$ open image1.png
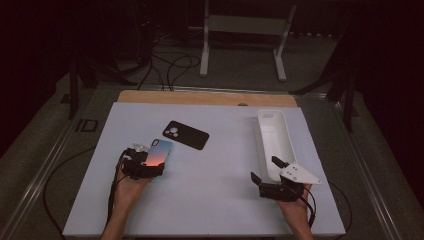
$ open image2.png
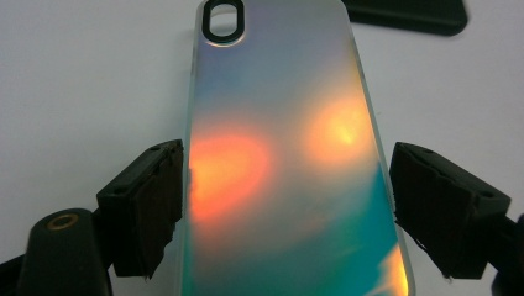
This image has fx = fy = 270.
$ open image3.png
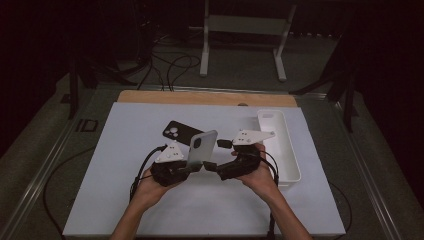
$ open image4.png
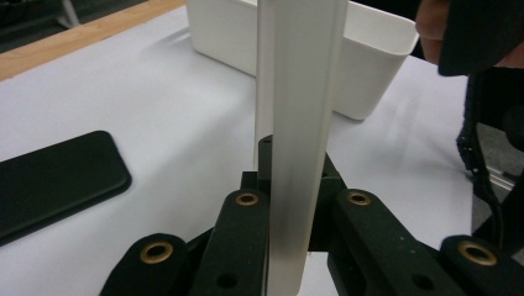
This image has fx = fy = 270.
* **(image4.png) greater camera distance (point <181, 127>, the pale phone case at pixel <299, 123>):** Point <181, 127>.
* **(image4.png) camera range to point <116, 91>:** 315 mm.
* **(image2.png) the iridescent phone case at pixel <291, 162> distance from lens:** 88 mm.
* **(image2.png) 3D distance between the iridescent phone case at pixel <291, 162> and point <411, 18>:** 149 mm.
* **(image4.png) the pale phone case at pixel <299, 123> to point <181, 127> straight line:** 249 mm.
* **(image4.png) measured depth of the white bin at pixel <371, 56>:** 258 mm.
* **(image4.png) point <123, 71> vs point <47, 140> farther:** Point <123, 71>.
